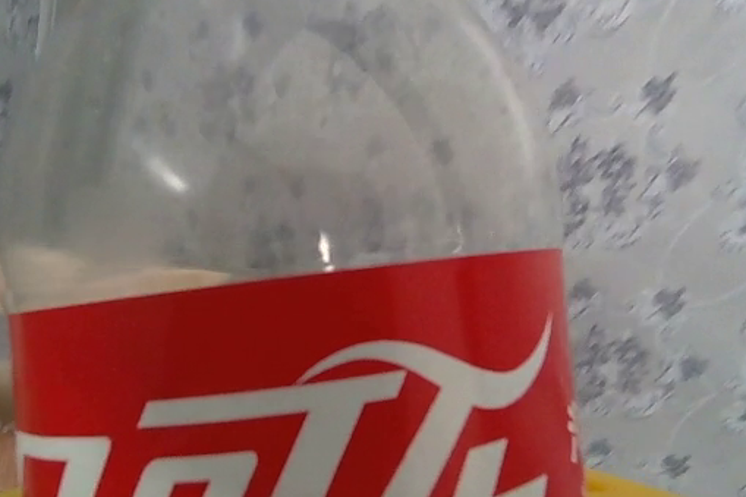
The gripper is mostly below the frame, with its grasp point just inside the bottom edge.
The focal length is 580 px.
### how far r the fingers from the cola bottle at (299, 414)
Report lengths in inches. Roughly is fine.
2

